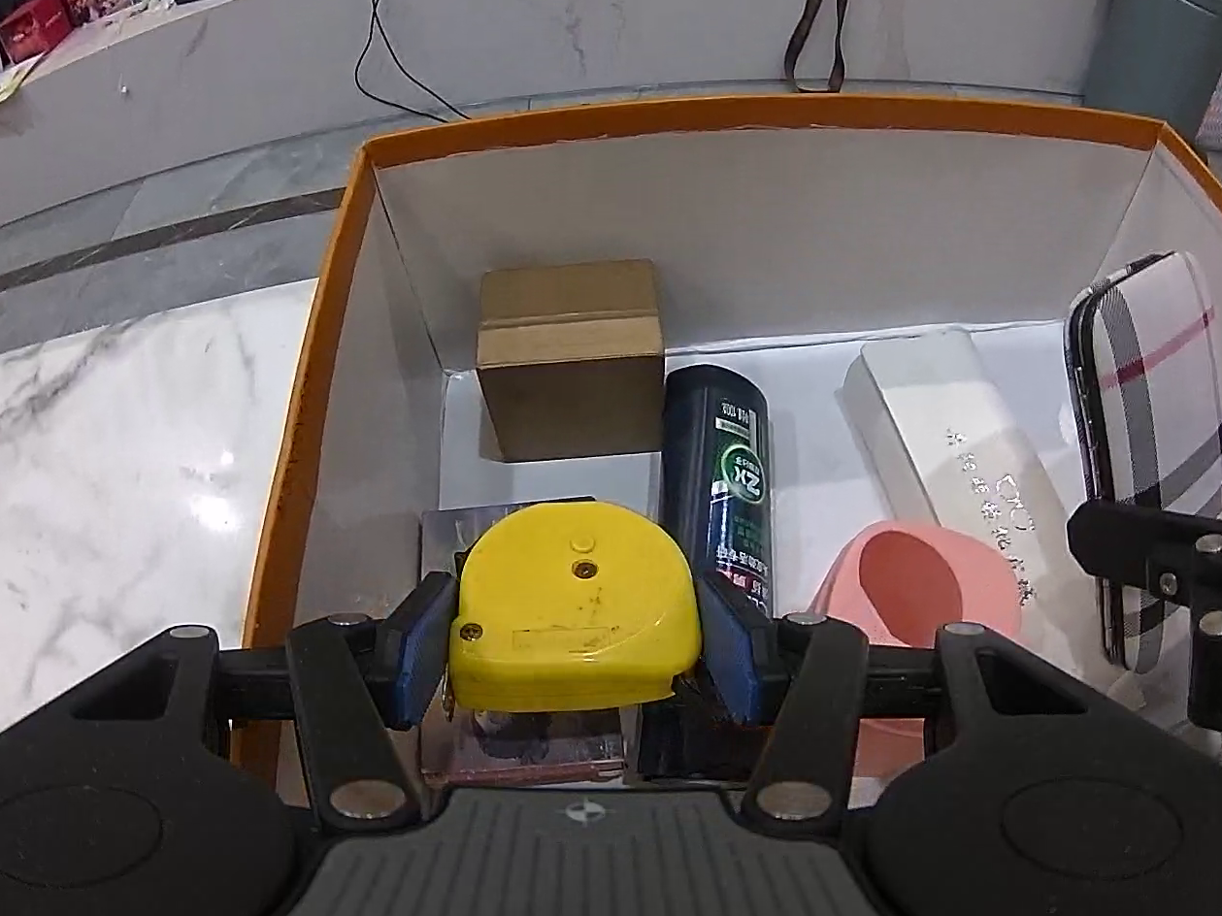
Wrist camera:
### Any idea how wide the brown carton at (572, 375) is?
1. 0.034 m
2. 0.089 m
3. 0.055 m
3.

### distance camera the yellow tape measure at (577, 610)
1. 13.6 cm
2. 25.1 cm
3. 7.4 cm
1.

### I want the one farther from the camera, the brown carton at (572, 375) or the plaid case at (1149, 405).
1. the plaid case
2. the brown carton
2.

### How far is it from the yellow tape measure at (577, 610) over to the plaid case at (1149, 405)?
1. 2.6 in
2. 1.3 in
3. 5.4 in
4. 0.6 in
3.

